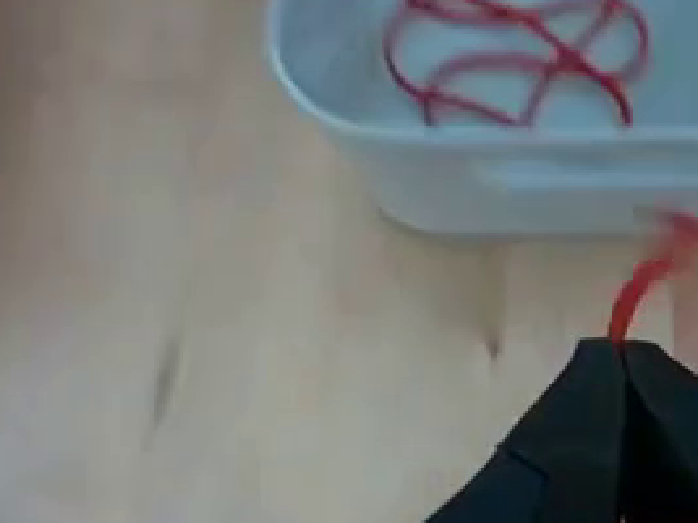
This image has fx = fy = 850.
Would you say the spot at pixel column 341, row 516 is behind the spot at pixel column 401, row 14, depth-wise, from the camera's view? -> No
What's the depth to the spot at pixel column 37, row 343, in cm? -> 25.1 centimetres
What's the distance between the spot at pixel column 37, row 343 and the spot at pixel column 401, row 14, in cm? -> 14.0 centimetres
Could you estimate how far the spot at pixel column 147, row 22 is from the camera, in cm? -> 27.4 centimetres
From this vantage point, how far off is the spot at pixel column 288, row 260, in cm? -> 24.6 centimetres
